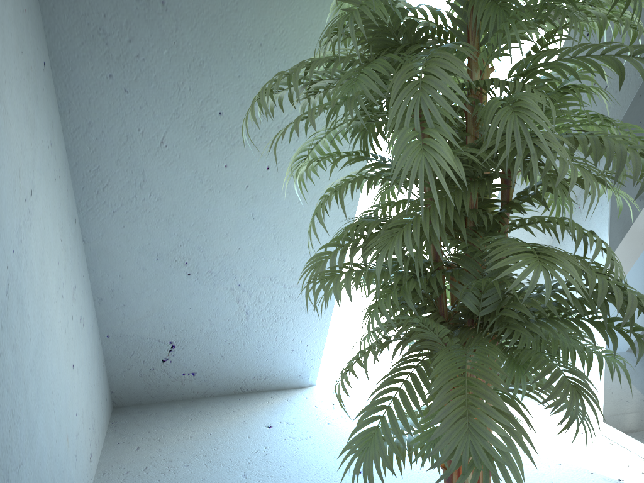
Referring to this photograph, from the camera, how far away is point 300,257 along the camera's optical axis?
2.53 metres

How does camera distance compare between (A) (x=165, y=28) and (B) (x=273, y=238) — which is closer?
(A) (x=165, y=28)

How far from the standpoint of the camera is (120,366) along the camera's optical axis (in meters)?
2.77

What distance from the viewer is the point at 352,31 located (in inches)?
41.6

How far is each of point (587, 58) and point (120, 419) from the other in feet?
8.59

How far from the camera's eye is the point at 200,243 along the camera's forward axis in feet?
7.69

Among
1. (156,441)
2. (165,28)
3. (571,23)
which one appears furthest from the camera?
(156,441)

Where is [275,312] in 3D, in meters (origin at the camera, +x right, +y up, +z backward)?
(-0.23, -0.35, -2.75)

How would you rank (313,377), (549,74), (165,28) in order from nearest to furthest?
(549,74) < (165,28) < (313,377)

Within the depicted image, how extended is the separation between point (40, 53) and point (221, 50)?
0.53 m

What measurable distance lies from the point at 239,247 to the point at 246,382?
3.36ft

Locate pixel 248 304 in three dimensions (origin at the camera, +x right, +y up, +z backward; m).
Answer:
(-0.35, -0.30, -2.67)

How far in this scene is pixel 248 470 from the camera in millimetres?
2293

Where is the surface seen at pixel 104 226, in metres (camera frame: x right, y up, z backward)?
(-0.85, 0.06, -2.18)

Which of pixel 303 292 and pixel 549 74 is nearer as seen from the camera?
pixel 549 74

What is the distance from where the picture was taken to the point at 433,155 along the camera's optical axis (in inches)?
37.9

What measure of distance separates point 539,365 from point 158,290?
1803mm

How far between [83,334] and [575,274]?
1825 mm

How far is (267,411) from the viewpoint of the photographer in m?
2.90

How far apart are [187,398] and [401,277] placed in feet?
6.96

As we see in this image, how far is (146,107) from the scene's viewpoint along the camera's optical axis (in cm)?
189

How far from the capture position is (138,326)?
2.60 meters

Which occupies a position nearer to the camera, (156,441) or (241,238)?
(241,238)
